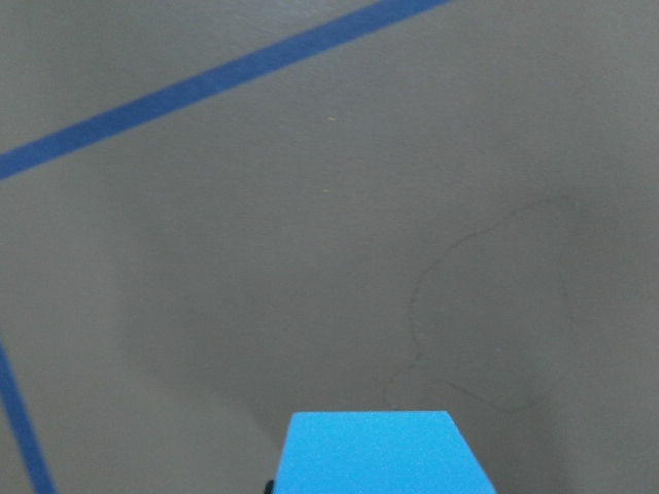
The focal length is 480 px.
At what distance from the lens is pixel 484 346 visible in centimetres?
19.6

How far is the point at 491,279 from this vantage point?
19.5 centimetres

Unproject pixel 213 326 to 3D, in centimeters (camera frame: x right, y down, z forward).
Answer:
(-5.0, 3.5, 20.5)

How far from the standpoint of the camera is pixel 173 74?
0.662 feet

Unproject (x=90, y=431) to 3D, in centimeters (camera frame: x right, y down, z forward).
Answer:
(-10.7, 8.3, 21.1)

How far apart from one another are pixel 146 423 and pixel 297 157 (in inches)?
5.25

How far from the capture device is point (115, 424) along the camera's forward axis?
210 mm

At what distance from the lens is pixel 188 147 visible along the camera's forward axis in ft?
0.667

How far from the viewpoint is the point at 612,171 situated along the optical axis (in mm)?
190

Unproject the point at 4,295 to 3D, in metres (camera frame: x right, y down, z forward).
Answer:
(-0.146, 0.023, 0.212)

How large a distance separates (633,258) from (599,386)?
0.054 meters

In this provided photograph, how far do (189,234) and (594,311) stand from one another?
171mm

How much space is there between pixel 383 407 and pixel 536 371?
65 millimetres

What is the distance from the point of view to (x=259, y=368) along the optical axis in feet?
0.669

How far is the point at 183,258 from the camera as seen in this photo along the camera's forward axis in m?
0.205

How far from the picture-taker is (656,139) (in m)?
0.187

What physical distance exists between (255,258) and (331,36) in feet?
0.323

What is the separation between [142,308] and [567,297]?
0.179m
